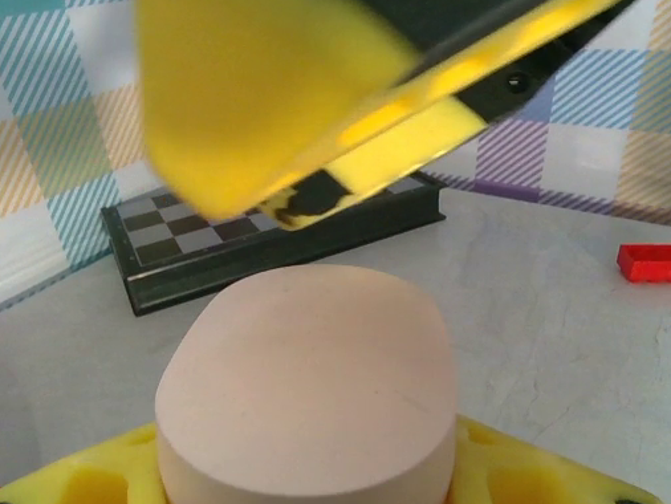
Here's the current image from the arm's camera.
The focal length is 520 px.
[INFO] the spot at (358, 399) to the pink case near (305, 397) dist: 0.6 centimeters
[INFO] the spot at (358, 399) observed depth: 6.2 centimeters
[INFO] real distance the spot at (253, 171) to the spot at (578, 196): 70.4 centimeters
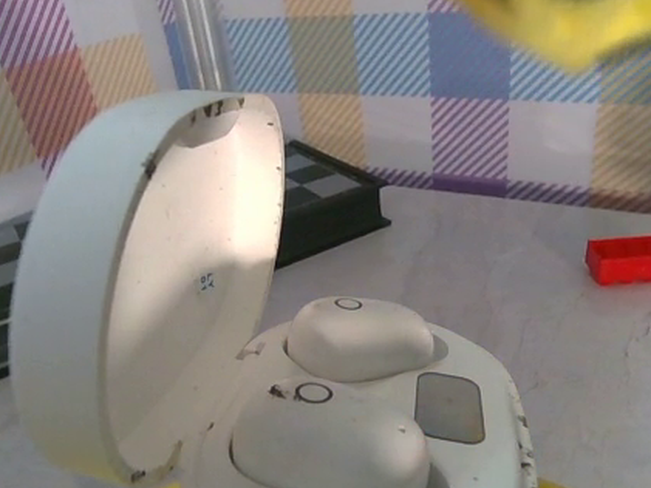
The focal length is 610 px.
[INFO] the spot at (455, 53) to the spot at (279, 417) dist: 63.4 centimeters
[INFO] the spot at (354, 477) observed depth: 5.8 centimeters
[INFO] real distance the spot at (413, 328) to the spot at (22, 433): 37.3 centimeters
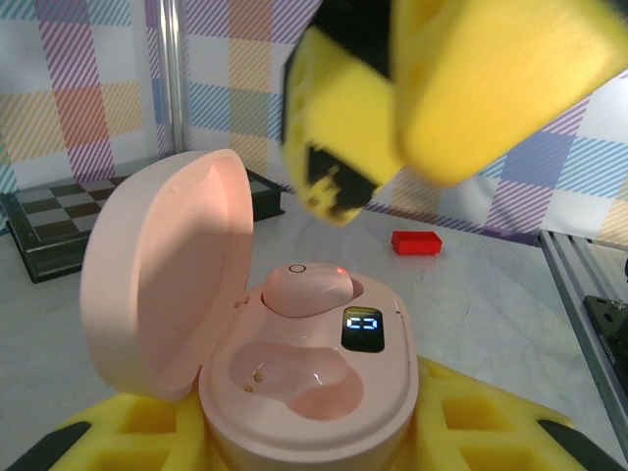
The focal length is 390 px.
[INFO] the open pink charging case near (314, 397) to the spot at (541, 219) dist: 72.7 centimeters
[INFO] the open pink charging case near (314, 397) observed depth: 6.5 centimeters
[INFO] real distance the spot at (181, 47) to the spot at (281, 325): 80.9 centimeters
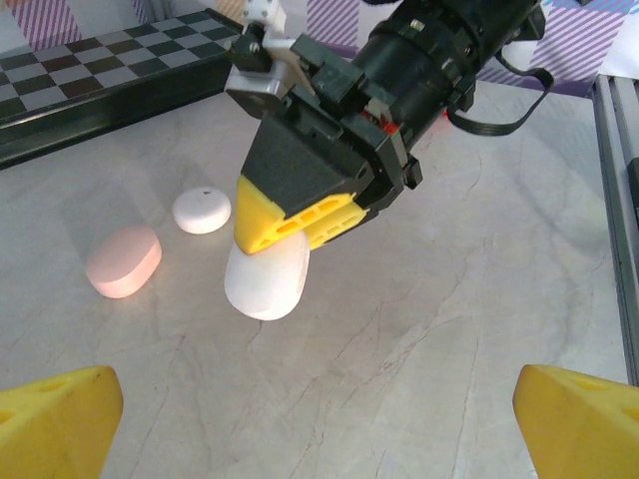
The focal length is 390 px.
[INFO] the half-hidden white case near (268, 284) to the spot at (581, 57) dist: 58.3 centimeters
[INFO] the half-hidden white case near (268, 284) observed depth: 20.3 centimeters
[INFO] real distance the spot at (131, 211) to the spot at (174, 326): 13.8 centimeters
